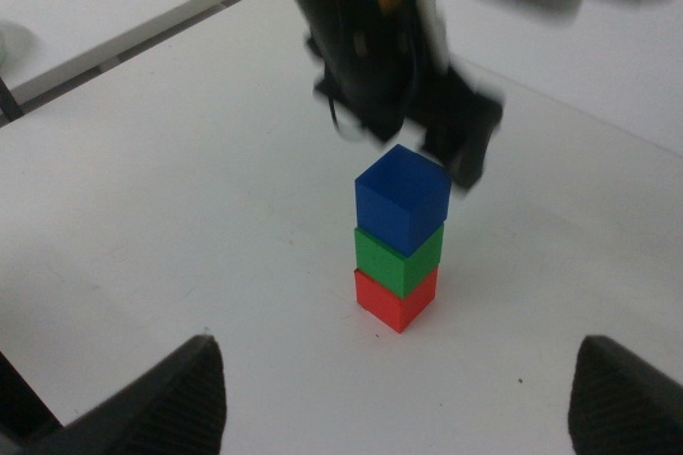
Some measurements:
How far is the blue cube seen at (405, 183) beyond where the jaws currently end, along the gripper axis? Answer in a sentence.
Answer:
It's 27.1 cm.
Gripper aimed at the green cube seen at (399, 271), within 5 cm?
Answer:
no
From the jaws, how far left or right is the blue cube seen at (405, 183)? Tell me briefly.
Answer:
Probably 1.8 cm to the right.
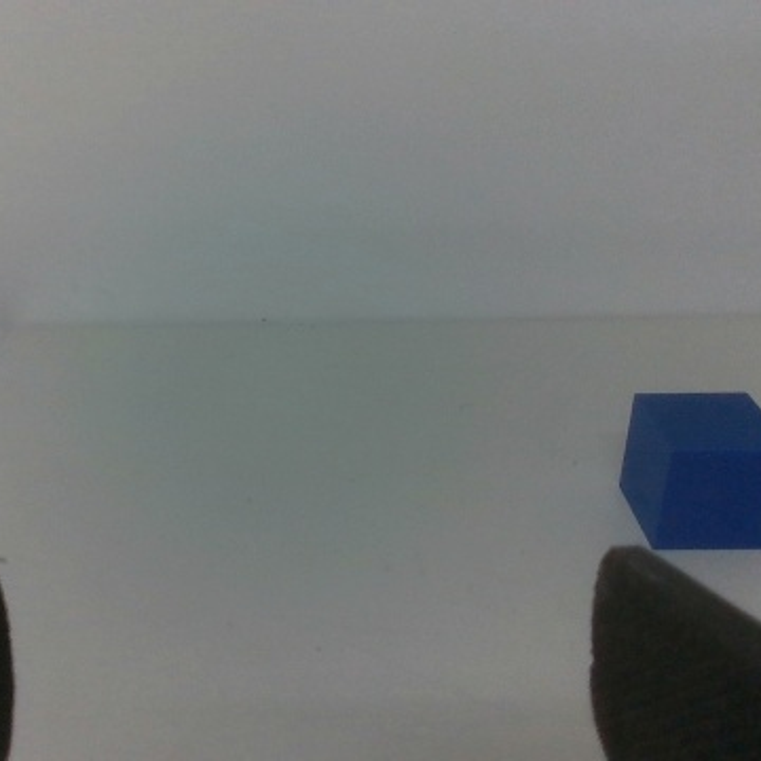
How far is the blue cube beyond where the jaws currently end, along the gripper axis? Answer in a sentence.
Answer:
It's 25.3 cm.
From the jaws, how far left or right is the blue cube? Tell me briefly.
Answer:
Probably 17.4 cm to the right.
